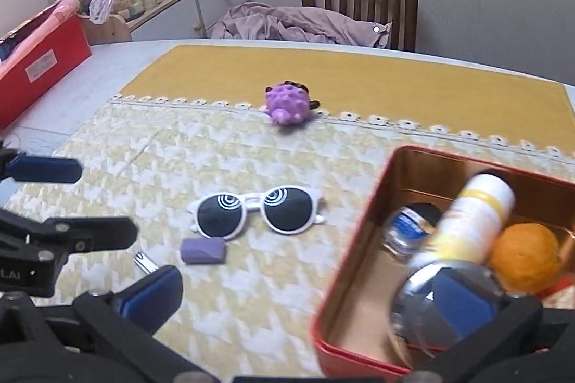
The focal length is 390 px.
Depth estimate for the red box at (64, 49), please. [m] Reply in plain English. Relative to the camera, the red box at (64, 49) sits at a depth of 0.676 m.
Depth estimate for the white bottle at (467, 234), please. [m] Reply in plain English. Relative to the camera, the white bottle at (467, 234) sits at a depth of 0.252 m.
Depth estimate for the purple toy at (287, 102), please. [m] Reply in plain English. Relative to the camera, the purple toy at (287, 102) sits at a depth of 0.421 m.
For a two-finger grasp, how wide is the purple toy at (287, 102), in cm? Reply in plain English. A grasp on the purple toy at (287, 102) requires a jaw opening of about 4.9 cm.
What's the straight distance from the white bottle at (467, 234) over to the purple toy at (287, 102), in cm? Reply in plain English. The direct distance between the white bottle at (467, 234) and the purple toy at (287, 102) works out to 24.8 cm.
